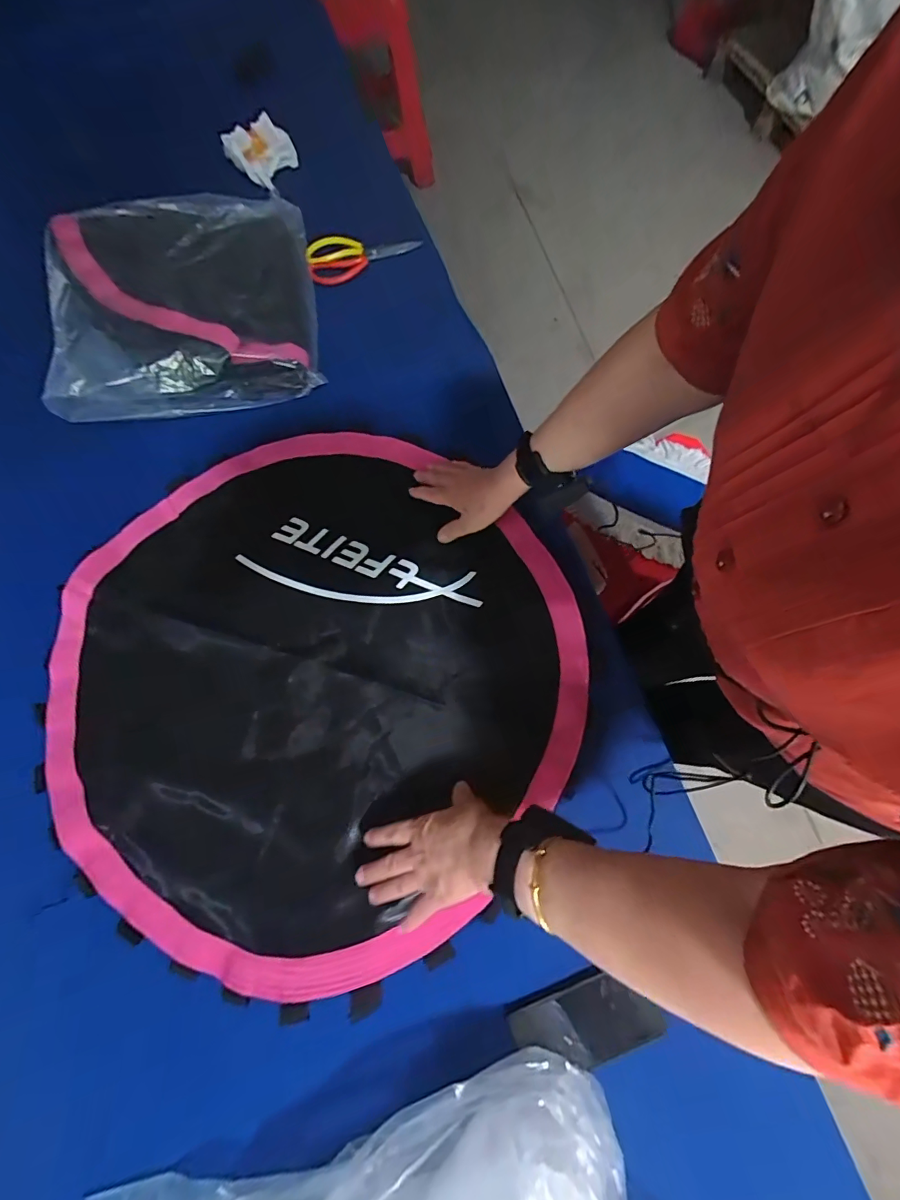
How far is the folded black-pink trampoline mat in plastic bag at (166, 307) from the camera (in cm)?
74.1
